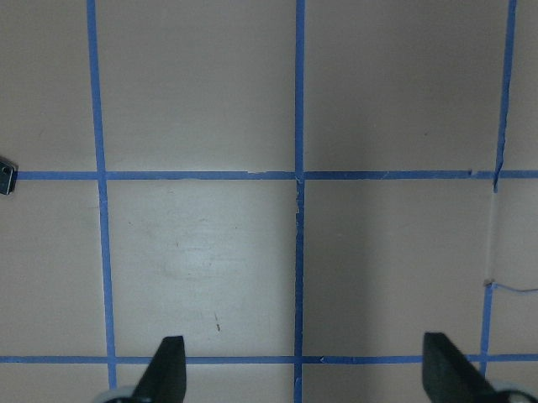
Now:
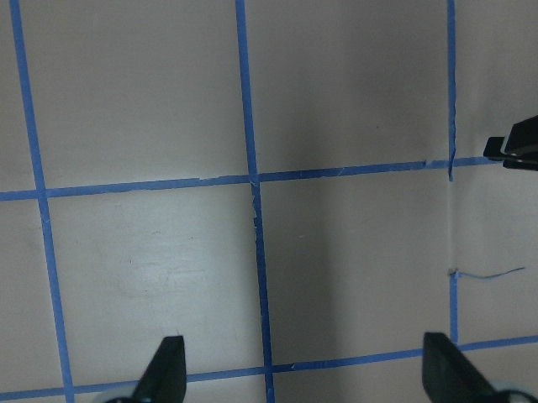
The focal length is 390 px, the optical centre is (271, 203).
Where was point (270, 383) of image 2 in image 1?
[298, 372]
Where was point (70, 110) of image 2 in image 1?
[133, 99]
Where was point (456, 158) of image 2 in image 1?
[503, 170]
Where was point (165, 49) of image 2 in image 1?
[225, 46]
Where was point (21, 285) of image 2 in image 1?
[76, 258]
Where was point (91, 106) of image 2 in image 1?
[152, 96]
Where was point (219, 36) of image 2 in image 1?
[278, 36]
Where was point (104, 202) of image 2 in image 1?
[158, 188]
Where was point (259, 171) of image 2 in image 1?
[305, 169]
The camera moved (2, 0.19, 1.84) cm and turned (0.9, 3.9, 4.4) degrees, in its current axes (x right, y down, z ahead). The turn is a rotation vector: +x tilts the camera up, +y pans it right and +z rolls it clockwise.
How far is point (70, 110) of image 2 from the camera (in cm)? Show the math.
In image 1: (133, 99)
Lens distortion: small
Without the rotation = (133, 99) rotated by (-0.9, -3.9, -4.4) degrees = (95, 115)
Shift in x = 95 - 70 = 25 px
Pixels from centre = 95 - 271 = -176 px
Depth = (focal length * move right - pixels from centre * move ahead) / shift = (390 * 2 - (-176) * 1.84) / 25 = (780 - (-323.84)) / 25 = 1103.84 / 25 = 44.2 cm
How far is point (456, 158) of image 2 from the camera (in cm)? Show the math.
In image 1: (503, 170)
Lens distortion: small
Without the rotation = (503, 170) rotated by (-0.9, -3.9, -4.4) degrees = (465, 161)
Shift in x = 465 - 456 = 9 px, too small to triangulate
Depth ≈ 47.6 cm
